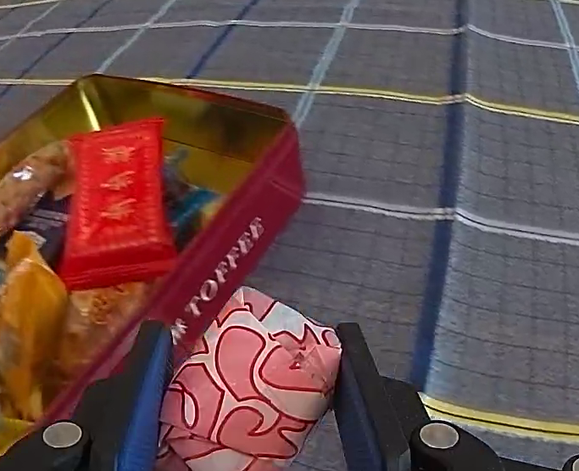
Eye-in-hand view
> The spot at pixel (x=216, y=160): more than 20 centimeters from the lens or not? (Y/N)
Y
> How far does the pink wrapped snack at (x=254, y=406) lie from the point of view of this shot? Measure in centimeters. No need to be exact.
The pink wrapped snack at (x=254, y=406) sits about 10 centimeters away.
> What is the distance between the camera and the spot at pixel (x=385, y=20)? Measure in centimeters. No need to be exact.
I'd say 44 centimeters.
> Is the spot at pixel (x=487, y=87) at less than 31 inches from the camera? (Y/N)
Y
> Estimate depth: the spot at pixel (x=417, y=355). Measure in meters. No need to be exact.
The camera is 0.22 meters from the spot at pixel (x=417, y=355).
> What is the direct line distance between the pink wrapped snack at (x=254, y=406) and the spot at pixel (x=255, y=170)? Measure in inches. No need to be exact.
The distance is about 6 inches.
